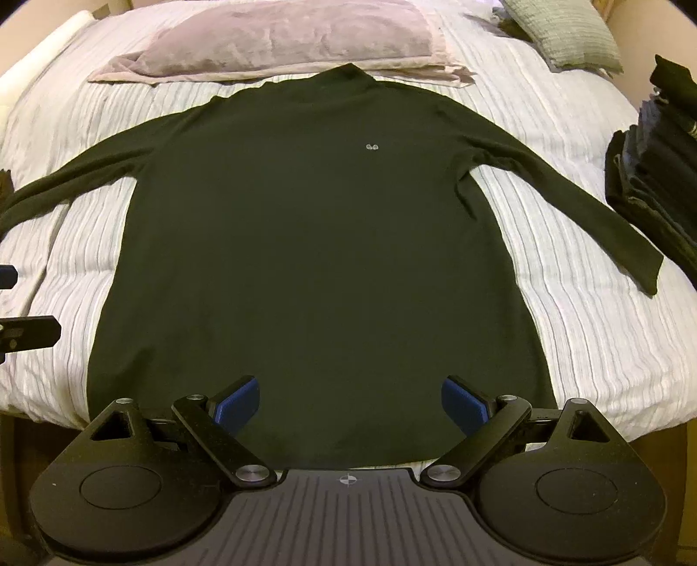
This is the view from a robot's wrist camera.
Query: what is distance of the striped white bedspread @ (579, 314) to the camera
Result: 33.9 cm.
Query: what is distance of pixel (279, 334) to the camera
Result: 32.1 cm.
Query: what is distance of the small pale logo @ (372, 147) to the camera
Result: 42.8 cm.
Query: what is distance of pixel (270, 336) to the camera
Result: 32.0 cm.
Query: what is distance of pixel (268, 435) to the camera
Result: 27.8 cm.
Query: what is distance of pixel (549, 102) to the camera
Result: 51.3 cm.
